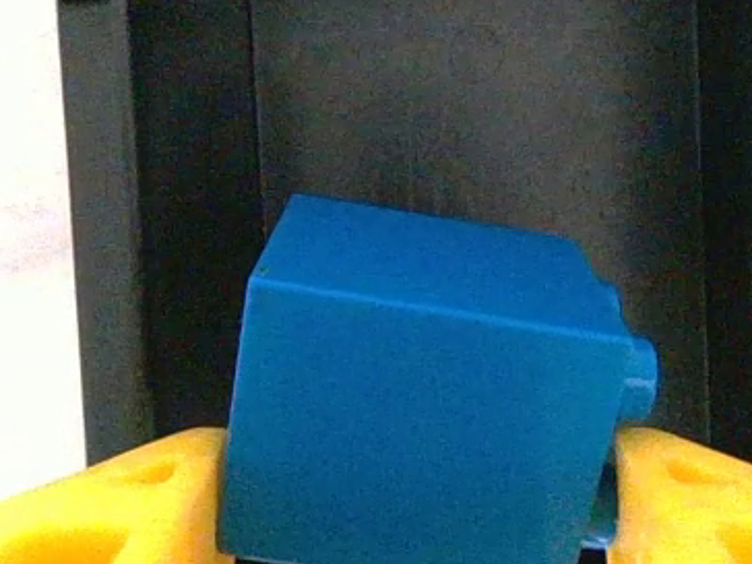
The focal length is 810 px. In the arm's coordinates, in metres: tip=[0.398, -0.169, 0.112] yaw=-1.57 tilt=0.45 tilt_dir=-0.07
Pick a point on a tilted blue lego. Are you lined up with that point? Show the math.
Tilted blue lego: pixel (426, 397)
Going straight down, the gripper lands at: (420, 479)
Error right in the picture ≈ 0.000 m
Error up in the picture ≈ 0.012 m
Picture right, in the arm's axes = (cos(yaw), sin(yaw)) = (cos(-1.57), sin(-1.57)) = (0.001, -1.000)
Picture up, in the arm's axes = (-sin(yaw), cos(yaw)) = (1.000, 0.001)
Move = error right · picture right + error up · picture up = 0.000 · (0.001, -1.000) + 0.012 · (1.000, 0.001) = (0.012, 0.000) m
Target = tip + move = (0.398, -0.169) + (0.012, 0.000) = (0.410, -0.169) m
Distance to move = √(0.012² + 0.000²) = 0.012 m
Lined up (within 0.02 m)? 0.012 < 0.02, so yes
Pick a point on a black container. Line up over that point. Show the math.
Black container: pixel (96, 87)
Going straight down, the gripper lands at: (420, 479)
Error right in the picture ≈ -0.041 m
Error up in the picture ≈ 0.046 m
Picture right, in the arm's axes = (cos(yaw), sin(yaw)) = (cos(-1.57), sin(-1.57)) = (0.001, -1.000)
Picture up, in the arm's axes = (-sin(yaw), cos(yaw)) = (1.000, 0.001)
Move = error right · picture right + error up · picture up = -0.041 · (0.001, -1.000) + 0.046 · (1.000, 0.001) = (0.046, 0.041) m
Target = tip + move = (0.398, -0.169) + (0.046, 0.041) = (0.444, -0.128) m
Distance to move = √(0.046² + 0.041²) = 0.062 m
Lined up already (within 0.02 m)? 0.062 ≥ 0.02, so no
